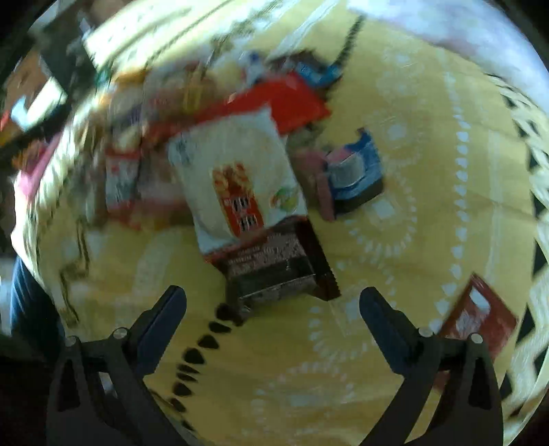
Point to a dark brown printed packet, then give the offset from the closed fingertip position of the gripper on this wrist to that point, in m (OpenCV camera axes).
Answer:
(274, 268), offset (0.000, -0.009, 0.014)

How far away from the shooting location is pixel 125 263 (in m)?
0.170

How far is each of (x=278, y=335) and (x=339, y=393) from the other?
7.5cm

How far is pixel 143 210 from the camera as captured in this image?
151mm

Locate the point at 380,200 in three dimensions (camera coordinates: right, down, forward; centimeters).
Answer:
(9.4, -2.5, 16.8)

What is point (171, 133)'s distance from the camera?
0.500ft

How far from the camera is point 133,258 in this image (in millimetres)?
171

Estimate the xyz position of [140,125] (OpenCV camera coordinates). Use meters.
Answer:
(-0.133, -0.104, 0.161)

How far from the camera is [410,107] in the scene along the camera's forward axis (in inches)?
7.39

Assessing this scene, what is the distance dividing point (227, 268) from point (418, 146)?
225 mm

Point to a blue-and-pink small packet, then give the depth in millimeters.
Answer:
[350, 171], 144 millimeters

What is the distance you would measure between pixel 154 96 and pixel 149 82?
155 mm

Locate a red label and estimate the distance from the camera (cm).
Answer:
[240, 182], 13.6 cm

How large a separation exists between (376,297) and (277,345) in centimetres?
9.4

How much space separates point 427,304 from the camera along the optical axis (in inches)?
5.52

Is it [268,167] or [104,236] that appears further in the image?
[104,236]

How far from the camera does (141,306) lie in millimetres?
158

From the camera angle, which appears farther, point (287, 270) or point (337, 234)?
point (337, 234)

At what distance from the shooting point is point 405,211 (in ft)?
0.537
